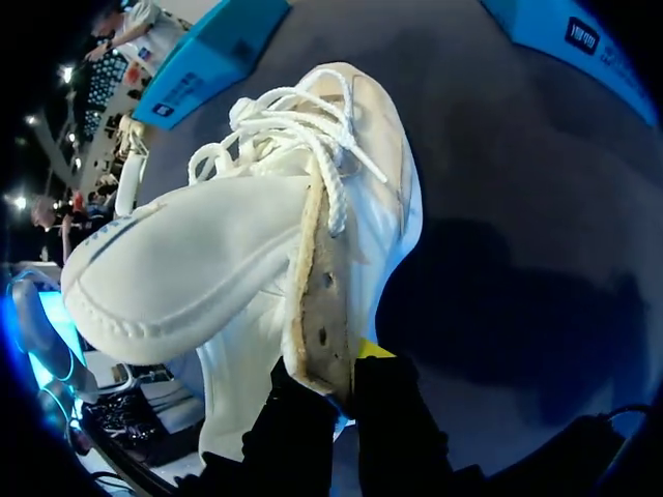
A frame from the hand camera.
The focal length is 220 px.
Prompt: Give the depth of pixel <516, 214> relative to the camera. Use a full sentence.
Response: Measured from the camera, pixel <516, 214> is 13.2 centimeters away.

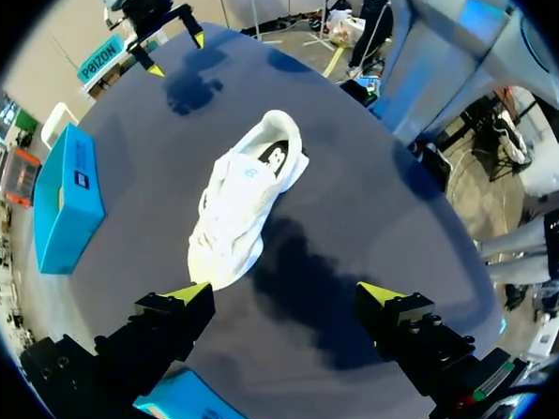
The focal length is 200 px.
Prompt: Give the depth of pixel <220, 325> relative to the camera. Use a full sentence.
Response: Measured from the camera, pixel <220, 325> is 29.5 centimeters away.

